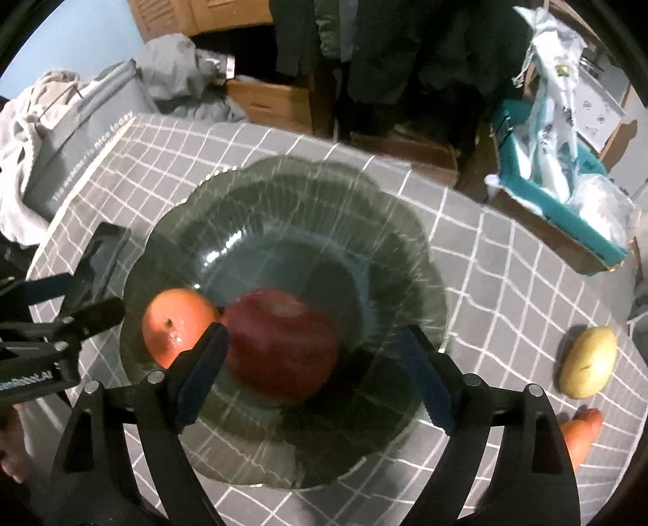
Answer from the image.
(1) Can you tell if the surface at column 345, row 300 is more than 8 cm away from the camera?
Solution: yes
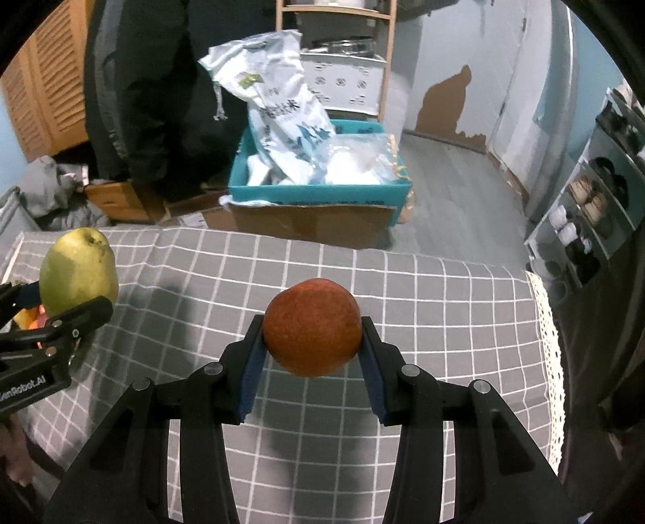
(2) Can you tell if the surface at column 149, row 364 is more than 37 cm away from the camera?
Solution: no
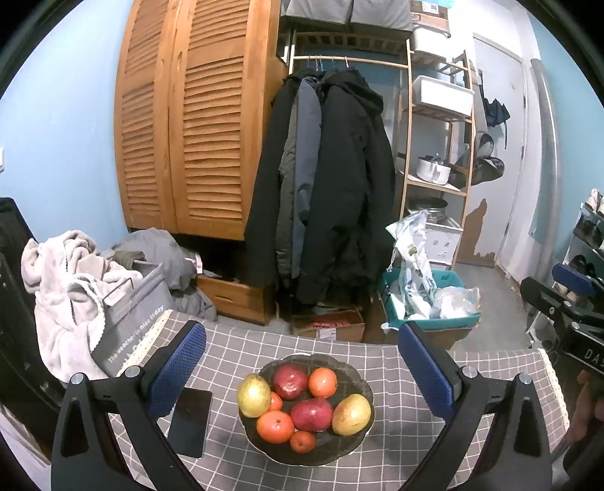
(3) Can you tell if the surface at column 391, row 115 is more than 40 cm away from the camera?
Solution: yes
